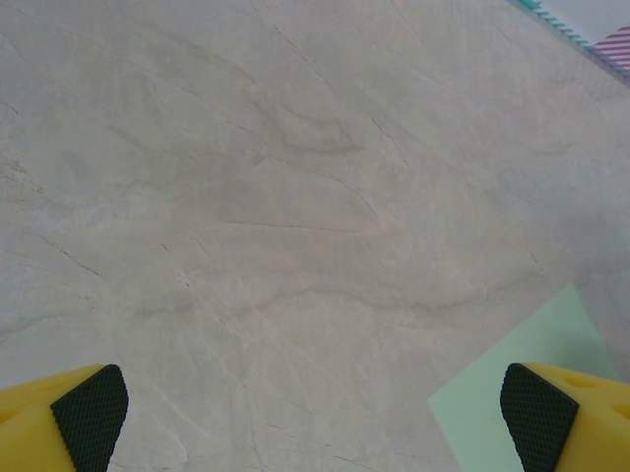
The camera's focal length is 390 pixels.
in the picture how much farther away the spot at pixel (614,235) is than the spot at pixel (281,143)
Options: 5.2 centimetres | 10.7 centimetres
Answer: 10.7 centimetres
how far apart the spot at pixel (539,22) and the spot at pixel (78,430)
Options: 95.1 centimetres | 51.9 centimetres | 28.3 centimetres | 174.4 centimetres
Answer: 51.9 centimetres
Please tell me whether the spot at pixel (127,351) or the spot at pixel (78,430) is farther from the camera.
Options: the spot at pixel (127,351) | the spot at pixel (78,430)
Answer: the spot at pixel (127,351)
